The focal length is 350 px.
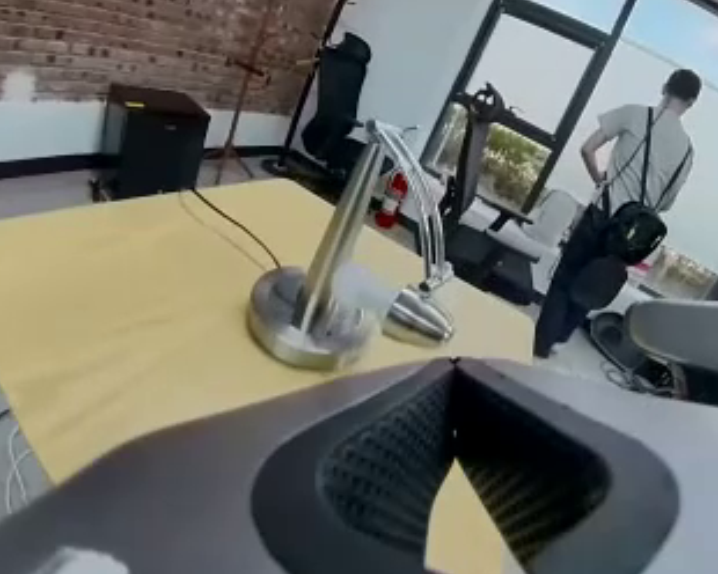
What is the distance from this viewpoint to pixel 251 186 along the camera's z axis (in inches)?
27.94

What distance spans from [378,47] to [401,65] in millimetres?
247

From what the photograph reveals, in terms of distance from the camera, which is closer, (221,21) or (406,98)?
(221,21)

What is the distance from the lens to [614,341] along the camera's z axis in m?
2.040

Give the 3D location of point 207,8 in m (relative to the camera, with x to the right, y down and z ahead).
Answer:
(-0.985, -1.507, 1.614)

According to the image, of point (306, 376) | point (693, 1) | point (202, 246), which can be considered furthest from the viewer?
point (693, 1)

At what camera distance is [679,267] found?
192.2cm

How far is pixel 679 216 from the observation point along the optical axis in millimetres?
1791

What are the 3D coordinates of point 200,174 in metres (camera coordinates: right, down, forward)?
(-1.045, -0.668, 2.182)

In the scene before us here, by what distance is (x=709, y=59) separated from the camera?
1261mm

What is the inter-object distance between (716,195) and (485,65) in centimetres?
204.8

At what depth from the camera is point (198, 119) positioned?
1593mm

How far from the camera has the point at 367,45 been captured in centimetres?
204.5

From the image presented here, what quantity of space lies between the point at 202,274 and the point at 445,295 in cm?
38.0

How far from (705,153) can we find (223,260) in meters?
2.875

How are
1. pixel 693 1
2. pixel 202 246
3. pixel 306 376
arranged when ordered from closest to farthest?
pixel 306 376 < pixel 202 246 < pixel 693 1

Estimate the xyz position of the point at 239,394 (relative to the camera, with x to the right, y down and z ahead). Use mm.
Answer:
(-111, 101, 338)

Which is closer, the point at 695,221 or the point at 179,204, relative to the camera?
the point at 179,204

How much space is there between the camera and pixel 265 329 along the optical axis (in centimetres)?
38.3

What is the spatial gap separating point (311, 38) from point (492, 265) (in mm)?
2323

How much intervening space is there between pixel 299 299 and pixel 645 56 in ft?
9.038

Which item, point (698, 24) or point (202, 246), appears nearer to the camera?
point (202, 246)

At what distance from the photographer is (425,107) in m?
2.235
